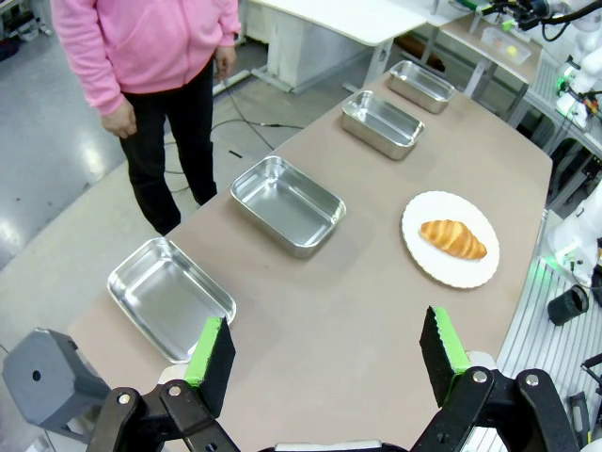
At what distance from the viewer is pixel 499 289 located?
605 mm

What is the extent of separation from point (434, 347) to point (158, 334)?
1.522 feet

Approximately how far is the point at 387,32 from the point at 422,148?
0.706m

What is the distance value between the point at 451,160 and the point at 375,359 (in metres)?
0.533

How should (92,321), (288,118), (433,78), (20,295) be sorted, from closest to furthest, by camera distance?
(92,321) < (433,78) < (20,295) < (288,118)

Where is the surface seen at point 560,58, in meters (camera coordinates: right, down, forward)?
(2.173, -1.443, 1.991)

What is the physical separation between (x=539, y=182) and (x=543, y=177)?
0.041m

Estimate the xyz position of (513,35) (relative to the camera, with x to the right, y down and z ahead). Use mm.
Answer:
(1429, -1319, 1709)

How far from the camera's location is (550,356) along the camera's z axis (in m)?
0.686

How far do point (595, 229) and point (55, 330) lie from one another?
2067 mm

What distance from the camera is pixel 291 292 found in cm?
54.9

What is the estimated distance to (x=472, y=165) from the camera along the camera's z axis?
787 mm

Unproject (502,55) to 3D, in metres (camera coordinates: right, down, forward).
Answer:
(1.048, -0.914, 1.387)

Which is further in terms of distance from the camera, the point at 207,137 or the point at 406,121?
the point at 207,137

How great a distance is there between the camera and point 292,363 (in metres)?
0.487

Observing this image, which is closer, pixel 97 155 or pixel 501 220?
pixel 501 220

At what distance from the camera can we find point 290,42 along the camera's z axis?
6.418 feet

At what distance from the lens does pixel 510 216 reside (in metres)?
0.715

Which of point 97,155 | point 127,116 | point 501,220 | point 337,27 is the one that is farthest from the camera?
point 97,155

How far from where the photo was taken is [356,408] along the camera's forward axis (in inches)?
18.14

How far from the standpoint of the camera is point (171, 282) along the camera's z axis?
52.9cm

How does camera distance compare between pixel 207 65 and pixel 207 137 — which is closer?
pixel 207 65

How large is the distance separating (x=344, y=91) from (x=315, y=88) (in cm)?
22.1
